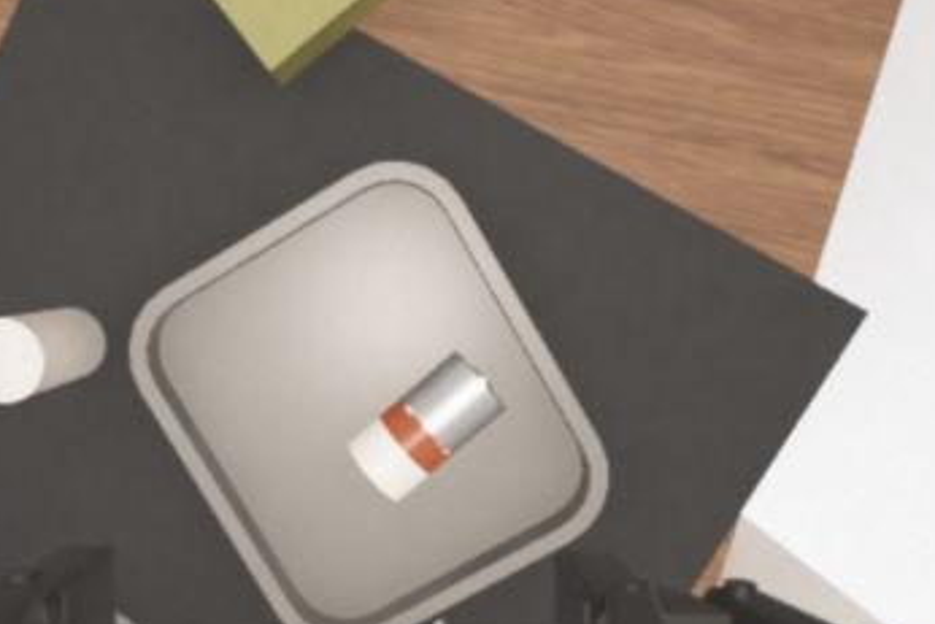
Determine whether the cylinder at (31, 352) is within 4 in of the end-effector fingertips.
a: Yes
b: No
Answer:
b: No
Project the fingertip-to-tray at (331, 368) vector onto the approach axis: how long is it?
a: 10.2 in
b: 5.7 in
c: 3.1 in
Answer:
a: 10.2 in
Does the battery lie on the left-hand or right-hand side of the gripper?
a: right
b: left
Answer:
a: right
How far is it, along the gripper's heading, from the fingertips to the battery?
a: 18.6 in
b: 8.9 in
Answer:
b: 8.9 in
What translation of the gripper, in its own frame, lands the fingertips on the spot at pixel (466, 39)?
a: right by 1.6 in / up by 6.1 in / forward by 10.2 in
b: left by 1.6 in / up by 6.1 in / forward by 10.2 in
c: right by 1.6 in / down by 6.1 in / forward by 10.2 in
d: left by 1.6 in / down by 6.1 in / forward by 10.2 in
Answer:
a: right by 1.6 in / up by 6.1 in / forward by 10.2 in
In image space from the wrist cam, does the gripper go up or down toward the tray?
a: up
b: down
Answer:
a: up
